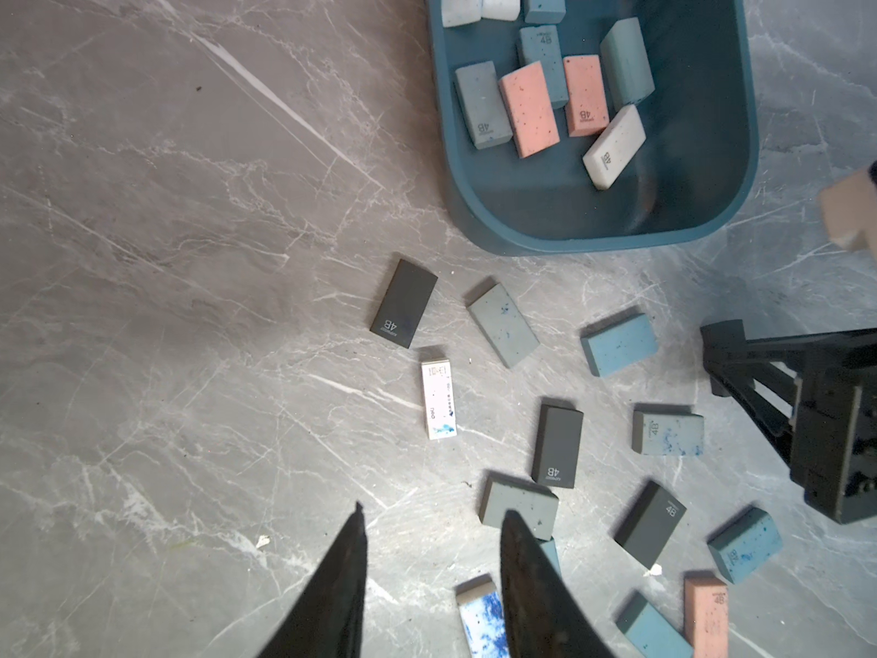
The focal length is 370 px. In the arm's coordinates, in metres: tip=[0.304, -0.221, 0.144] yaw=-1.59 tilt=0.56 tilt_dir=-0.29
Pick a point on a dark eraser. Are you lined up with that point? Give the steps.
Dark eraser: at (406, 298)
Spot straight below the gripper: (402, 428)
Offset right in the image ~ 0.002 m
Offset up in the image ~ 0.073 m
Image right, in the arm's axes = (cos(yaw), sin(yaw)) = (cos(-1.59), sin(-1.59)) = (-0.019, -1.000)
Image up, in the arm's axes = (-sin(yaw), cos(yaw)) = (1.000, -0.019)
Move = offset right * image right + offset up * image up = 0.002 * (-0.019, -1.000) + 0.073 * (1.000, -0.019) = (0.073, -0.003) m
New position = tip + move = (0.304, -0.221) + (0.073, -0.003) = (0.377, -0.224) m
Length of the move = sqrt(0.073**2 + (-0.003)**2) = 0.073 m
Lined up (within 0.02 m)? 0.073 >= 0.02, so no
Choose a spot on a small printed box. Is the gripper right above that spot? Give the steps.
Small printed box: at (435, 368)
Spot straight below the gripper: (402, 428)
Offset right in the image ~ 0.018 m
Offset up in the image ~ 0.034 m
Image right, in the arm's axes = (cos(yaw), sin(yaw)) = (cos(-1.59), sin(-1.59)) = (-0.019, -1.000)
Image up, in the arm's axes = (-sin(yaw), cos(yaw)) = (1.000, -0.019)
Move = offset right * image right + offset up * image up = 0.018 * (-0.019, -1.000) + 0.034 * (1.000, -0.019) = (0.034, -0.019) m
New position = tip + move = (0.304, -0.221) + (0.034, -0.019) = (0.338, -0.240) m
Length of the move = sqrt(0.034**2 + (-0.019)**2) = 0.039 m
Lined up (within 0.02 m)? 0.039 >= 0.02, so no
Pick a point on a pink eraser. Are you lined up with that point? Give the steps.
Pink eraser: at (523, 85)
Spot straight below the gripper: (402, 428)
Offset right in the image ~ 0.069 m
Offset up in the image ~ 0.190 m
Image right, in the arm's axes = (cos(yaw), sin(yaw)) = (cos(-1.59), sin(-1.59)) = (-0.019, -1.000)
Image up, in the arm's axes = (-sin(yaw), cos(yaw)) = (1.000, -0.019)
Move = offset right * image right + offset up * image up = 0.069 * (-0.019, -1.000) + 0.190 * (1.000, -0.019) = (0.189, -0.073) m
New position = tip + move = (0.304, -0.221) + (0.189, -0.073) = (0.493, -0.294) m
Length of the move = sqrt(0.189**2 + (-0.073)**2) = 0.203 m
Lined up (within 0.02 m)? 0.203 >= 0.02, so no
